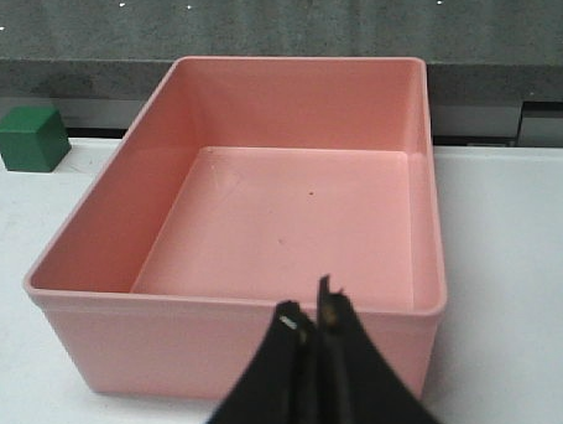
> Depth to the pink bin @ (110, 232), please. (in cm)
46
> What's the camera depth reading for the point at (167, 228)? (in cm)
55
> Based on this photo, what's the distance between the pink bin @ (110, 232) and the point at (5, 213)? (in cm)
19
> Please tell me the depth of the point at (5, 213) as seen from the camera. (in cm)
59
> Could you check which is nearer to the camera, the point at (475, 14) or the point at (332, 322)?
point at (332, 322)
